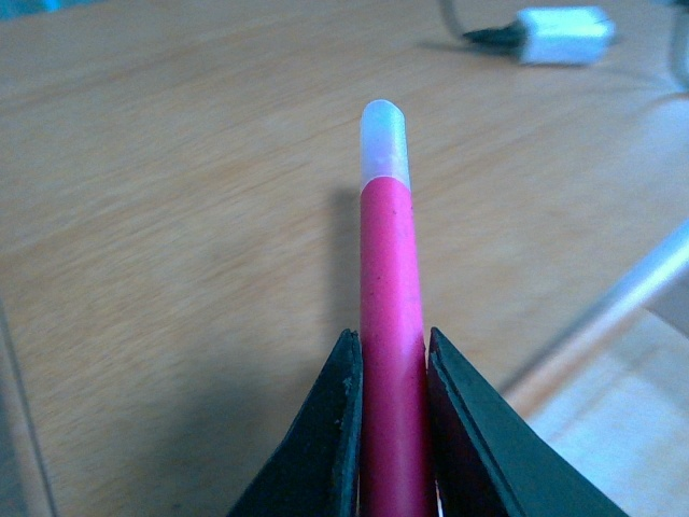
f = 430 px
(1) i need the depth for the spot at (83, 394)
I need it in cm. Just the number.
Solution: 13
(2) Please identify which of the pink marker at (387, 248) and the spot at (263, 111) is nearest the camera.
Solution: pink marker at (387, 248)
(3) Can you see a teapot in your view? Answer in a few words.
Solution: No, there's no teapot.
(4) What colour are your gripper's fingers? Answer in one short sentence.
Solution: My gripper's fingers are black.
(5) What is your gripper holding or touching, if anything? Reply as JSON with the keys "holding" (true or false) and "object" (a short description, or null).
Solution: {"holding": true, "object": "pink marker-like stick with a pale tip"}
